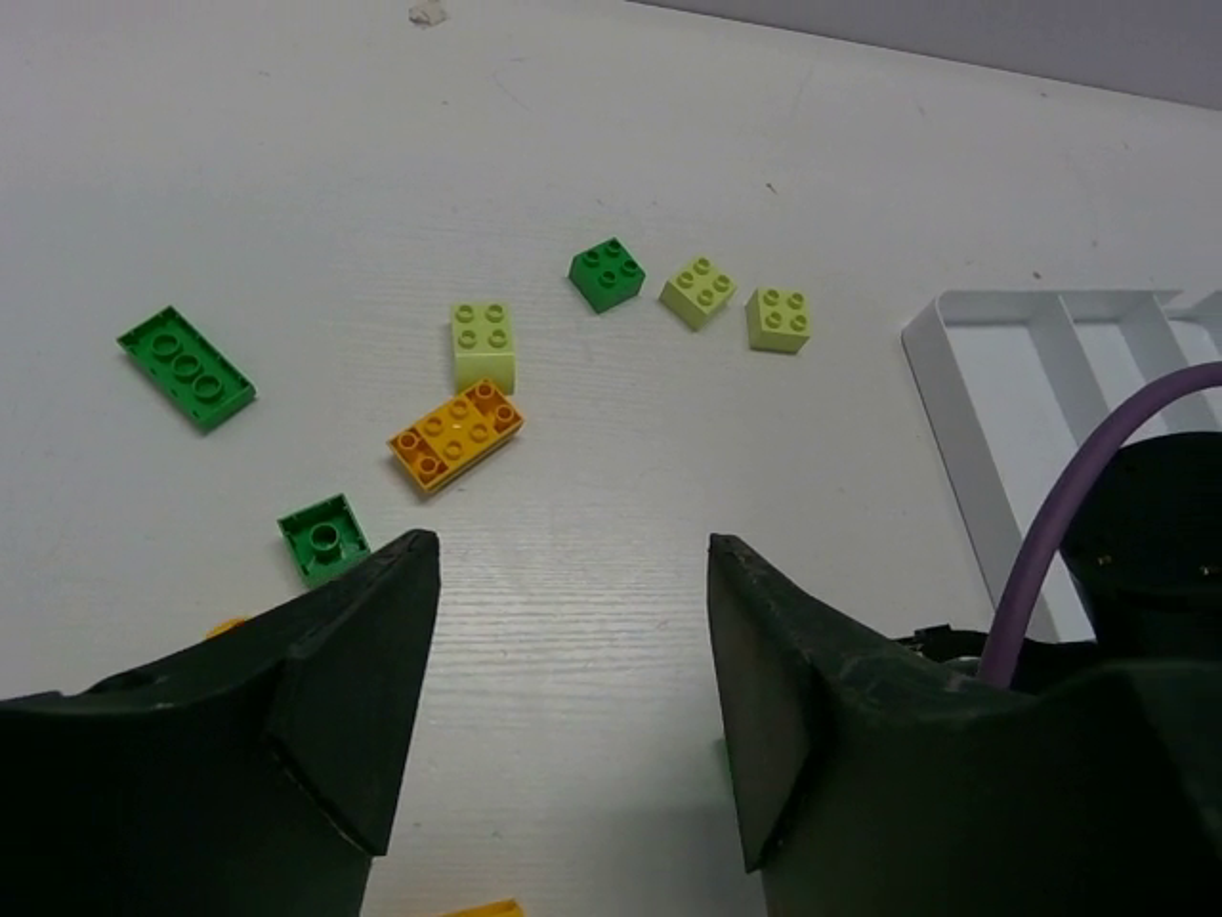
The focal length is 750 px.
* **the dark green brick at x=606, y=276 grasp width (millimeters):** 37
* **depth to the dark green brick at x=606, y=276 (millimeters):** 434
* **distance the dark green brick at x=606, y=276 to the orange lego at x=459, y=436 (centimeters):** 13
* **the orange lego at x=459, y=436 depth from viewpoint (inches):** 15
